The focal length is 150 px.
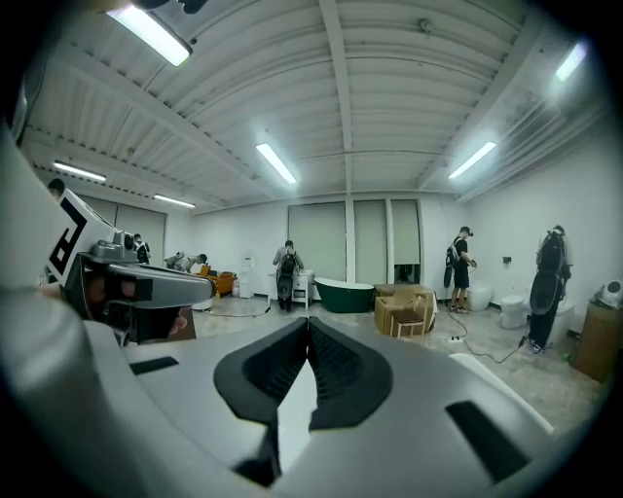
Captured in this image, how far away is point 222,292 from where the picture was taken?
3742 millimetres

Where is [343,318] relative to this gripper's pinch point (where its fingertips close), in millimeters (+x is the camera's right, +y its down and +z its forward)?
(613, 1298, 2527)

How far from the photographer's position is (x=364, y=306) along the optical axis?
9.367 ft

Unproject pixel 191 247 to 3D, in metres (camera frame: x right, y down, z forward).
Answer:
(-4.688, -0.009, 4.868)

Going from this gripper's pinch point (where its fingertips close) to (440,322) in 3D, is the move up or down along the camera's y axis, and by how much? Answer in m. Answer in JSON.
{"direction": "down", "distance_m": 1.266}

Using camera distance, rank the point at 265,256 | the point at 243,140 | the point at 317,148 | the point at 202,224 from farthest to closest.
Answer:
the point at 202,224 → the point at 265,256 → the point at 317,148 → the point at 243,140

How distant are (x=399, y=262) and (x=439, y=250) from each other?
41.40 inches

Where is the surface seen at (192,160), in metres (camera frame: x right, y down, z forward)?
(-2.177, -1.610, 2.037)

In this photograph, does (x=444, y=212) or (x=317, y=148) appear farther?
(x=444, y=212)

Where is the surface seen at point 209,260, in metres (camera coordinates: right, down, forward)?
(-3.534, 0.433, 4.568)

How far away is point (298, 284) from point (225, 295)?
2366mm

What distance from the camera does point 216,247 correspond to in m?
4.52

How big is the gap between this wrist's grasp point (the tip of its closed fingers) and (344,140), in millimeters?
2286

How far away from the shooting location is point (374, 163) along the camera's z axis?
8.192ft

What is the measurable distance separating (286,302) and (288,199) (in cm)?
267.6

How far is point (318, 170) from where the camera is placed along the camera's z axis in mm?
2853

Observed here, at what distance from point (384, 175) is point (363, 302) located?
277.9 centimetres

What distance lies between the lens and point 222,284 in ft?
12.31

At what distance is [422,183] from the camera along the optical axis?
8.557 ft

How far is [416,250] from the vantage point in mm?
3209

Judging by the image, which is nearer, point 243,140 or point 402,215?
point 243,140

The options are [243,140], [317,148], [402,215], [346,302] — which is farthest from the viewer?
[402,215]

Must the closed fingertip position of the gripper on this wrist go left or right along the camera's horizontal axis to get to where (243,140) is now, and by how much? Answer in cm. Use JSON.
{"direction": "left", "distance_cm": 101.1}

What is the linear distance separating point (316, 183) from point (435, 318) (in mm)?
3851

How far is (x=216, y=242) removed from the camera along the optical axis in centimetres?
452.7

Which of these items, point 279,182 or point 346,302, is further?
point 279,182

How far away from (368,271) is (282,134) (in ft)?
10.80
